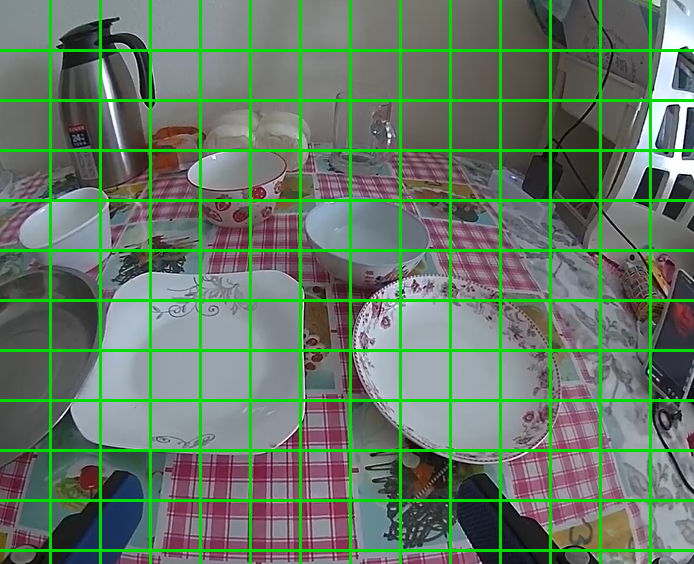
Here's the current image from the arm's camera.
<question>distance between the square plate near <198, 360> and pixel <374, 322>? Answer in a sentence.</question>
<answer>In the real scene, the square plate near <198, 360> and pixel <374, 322> are separated by 147 mm, point to point.</answer>
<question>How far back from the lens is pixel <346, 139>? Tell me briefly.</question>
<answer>Measured from the camera, pixel <346, 139> is 547 mm away.</answer>
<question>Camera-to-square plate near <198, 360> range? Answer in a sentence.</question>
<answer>The estimated depth of the square plate near <198, 360> from the camera is 280 mm.</answer>
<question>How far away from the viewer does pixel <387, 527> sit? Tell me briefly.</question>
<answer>The camera is separated from pixel <387, 527> by 207 mm.</answer>
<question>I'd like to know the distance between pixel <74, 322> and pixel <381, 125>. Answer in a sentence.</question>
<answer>Measured point to point, pixel <74, 322> and pixel <381, 125> are 459 mm apart.</answer>
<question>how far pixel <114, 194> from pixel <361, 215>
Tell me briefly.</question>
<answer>Pixel <114, 194> and pixel <361, 215> are 379 mm apart.</answer>
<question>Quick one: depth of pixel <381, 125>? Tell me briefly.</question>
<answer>Pixel <381, 125> has a depth from the camera of 514 mm.</answer>
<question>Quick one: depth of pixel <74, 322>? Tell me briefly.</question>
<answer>The scene depth at pixel <74, 322> is 298 mm.</answer>
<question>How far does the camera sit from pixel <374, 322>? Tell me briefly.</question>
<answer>The distance between the lens and pixel <374, 322> is 315 mm.</answer>
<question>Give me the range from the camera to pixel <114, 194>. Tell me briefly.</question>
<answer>The camera's distance to pixel <114, 194> comes out to 491 mm.</answer>
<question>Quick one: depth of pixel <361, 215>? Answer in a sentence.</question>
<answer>In this image, the depth of pixel <361, 215> is roughly 398 mm.</answer>
